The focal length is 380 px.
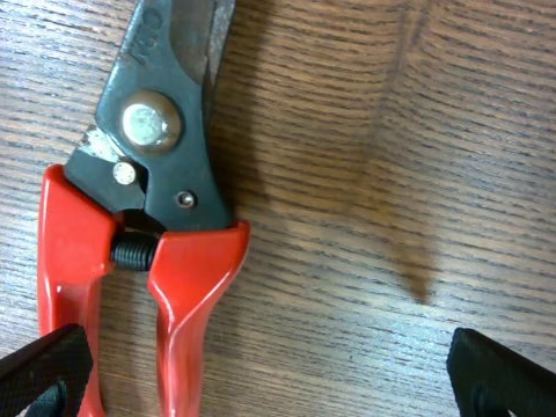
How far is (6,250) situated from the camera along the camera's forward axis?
10.8 centimetres

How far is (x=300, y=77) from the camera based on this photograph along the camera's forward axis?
0.288ft

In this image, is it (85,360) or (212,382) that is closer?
(85,360)

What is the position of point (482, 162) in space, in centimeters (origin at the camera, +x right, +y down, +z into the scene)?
(5.1, -1.1, 9.4)

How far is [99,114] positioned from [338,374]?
102 mm

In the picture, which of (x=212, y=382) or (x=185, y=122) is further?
(x=212, y=382)

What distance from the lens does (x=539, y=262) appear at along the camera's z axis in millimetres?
103

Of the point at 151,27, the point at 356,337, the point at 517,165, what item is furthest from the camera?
the point at 356,337

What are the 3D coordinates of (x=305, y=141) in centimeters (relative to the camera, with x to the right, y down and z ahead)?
(0.7, -1.6, 9.3)

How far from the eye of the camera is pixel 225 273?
3.63 inches

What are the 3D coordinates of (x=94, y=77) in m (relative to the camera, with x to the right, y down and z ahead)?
(-0.045, -0.032, 0.090)

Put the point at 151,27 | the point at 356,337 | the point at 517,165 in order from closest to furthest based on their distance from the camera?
the point at 151,27
the point at 517,165
the point at 356,337

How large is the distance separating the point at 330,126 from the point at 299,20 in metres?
0.025

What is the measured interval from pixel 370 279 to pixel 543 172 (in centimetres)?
5.1

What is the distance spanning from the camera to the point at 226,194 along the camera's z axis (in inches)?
3.89

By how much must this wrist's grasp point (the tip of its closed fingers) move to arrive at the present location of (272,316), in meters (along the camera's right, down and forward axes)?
(0.001, -0.002, 0.018)

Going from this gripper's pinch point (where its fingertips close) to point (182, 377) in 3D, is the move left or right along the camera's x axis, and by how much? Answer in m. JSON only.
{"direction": "left", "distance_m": 0.024}

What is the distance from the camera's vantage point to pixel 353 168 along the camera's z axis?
0.095m

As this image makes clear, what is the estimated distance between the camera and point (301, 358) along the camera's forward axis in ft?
0.388

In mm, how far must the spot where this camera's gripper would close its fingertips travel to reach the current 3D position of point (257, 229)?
30

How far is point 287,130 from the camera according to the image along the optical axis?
92mm

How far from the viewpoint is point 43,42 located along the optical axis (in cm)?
8.7

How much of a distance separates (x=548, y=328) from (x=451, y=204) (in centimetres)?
5.1

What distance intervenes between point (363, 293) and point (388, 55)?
0.064 m

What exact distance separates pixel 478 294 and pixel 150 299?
96mm

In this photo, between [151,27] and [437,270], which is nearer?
[151,27]

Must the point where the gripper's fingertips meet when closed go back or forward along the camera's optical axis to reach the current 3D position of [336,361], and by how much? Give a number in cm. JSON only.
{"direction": "forward", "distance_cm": 2.3}
